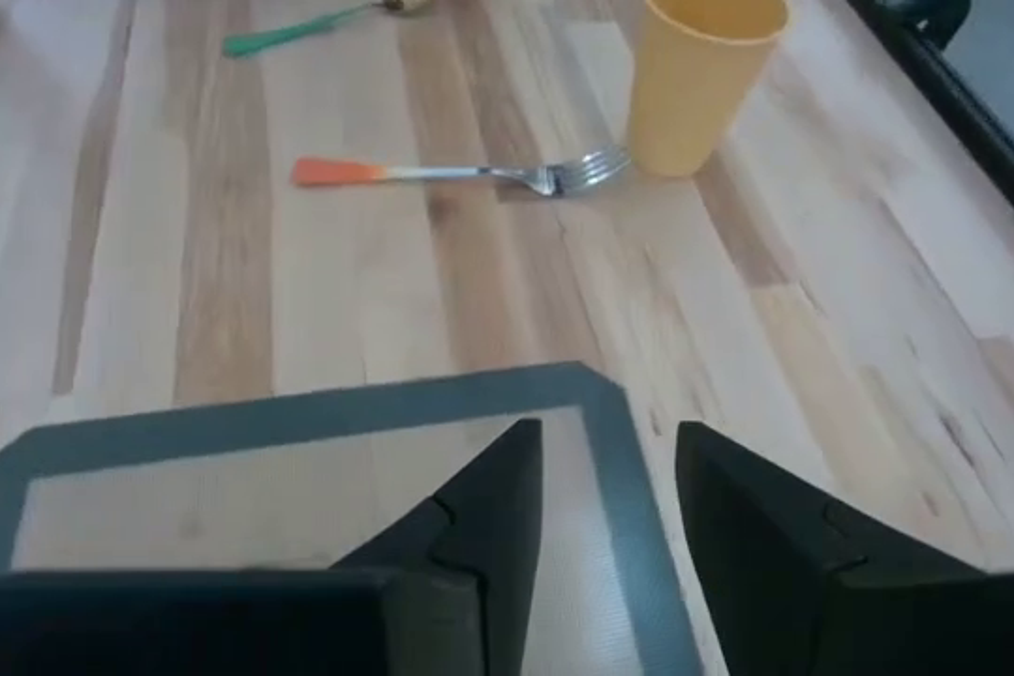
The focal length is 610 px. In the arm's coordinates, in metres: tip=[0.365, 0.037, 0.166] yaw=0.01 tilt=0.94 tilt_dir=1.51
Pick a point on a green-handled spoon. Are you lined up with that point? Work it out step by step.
Green-handled spoon: pixel (241, 46)
Where the gripper would land, going straight down: (535, 611)
Gap right in the image ~ -0.215 m
Gap up in the image ~ 0.359 m
Image right, in the arm's axes = (cos(yaw), sin(yaw)) = (cos(0.01), sin(0.01)) = (1.000, 0.010)
Image up, in the arm's axes = (-sin(yaw), cos(yaw)) = (-0.010, 1.000)
Move = gap right * image right + gap up * image up = -0.215 * (1.000, 0.010) + 0.359 * (-0.010, 1.000) = (-0.219, 0.357) m
Target = tip + move = (0.365, 0.037) + (-0.219, 0.357) = (0.146, 0.394) m
Length of the move = sqrt((-0.219)**2 + 0.357**2) = 0.419 m
Lined up (within 0.02 m)? 0.419 >= 0.02, so no
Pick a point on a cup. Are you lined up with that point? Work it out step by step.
Cup: pixel (708, 38)
Where the gripper would land, going straight down: (535, 611)
Gap right in the image ~ 0.074 m
Gap up in the image ~ 0.250 m
Image right, in the arm's axes = (cos(yaw), sin(yaw)) = (cos(0.01), sin(0.01)) = (1.000, 0.010)
Image up, in the arm's axes = (-sin(yaw), cos(yaw)) = (-0.010, 1.000)
Move = gap right * image right + gap up * image up = 0.074 * (1.000, 0.010) + 0.250 * (-0.010, 1.000) = (0.071, 0.251) m
Target = tip + move = (0.365, 0.037) + (0.071, 0.251) = (0.436, 0.288) m
Length of the move = sqrt(0.071**2 + 0.251**2) = 0.261 m
Lined up (within 0.02 m)? 0.261 >= 0.02, so no
